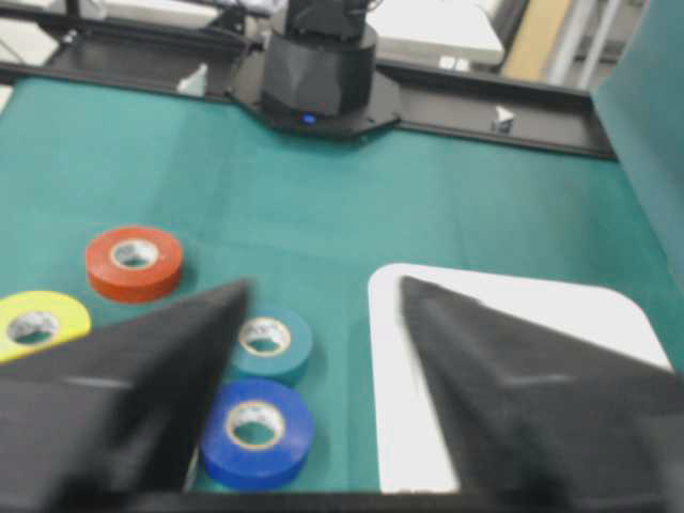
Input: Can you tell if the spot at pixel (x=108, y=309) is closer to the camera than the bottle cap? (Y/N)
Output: I can't find the bottle cap in this picture.
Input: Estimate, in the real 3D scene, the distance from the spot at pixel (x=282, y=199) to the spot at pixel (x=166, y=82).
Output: 10.2 inches
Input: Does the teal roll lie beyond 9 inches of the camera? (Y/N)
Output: N
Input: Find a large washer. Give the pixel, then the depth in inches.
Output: I can't find the large washer in this picture.
